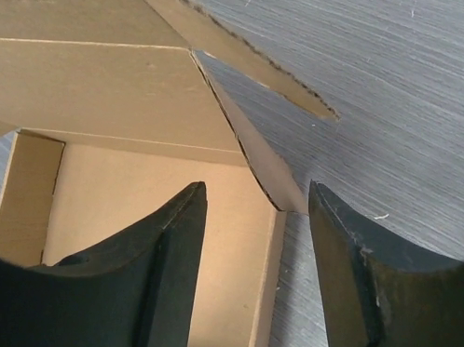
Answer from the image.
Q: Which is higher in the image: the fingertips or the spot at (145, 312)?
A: the fingertips
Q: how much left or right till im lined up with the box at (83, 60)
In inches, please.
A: 2.8 left
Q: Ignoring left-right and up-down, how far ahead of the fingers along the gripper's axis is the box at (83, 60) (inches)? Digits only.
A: 1.6
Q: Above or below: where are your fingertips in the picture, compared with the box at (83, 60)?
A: below
